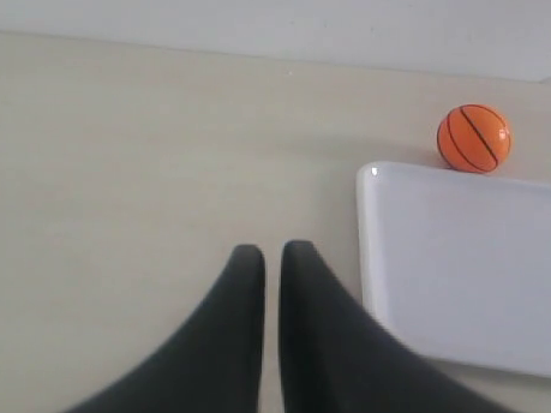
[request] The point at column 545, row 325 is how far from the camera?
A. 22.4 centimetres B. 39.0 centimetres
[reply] B
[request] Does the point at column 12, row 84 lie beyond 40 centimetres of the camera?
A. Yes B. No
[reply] A
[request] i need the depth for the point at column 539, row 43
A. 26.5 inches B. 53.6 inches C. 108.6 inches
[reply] A
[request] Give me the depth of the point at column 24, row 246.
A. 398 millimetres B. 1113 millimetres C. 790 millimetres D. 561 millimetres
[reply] A
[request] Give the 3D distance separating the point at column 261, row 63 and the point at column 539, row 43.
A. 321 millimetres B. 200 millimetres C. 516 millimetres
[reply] A
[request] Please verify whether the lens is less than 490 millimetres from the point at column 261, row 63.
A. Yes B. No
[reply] B
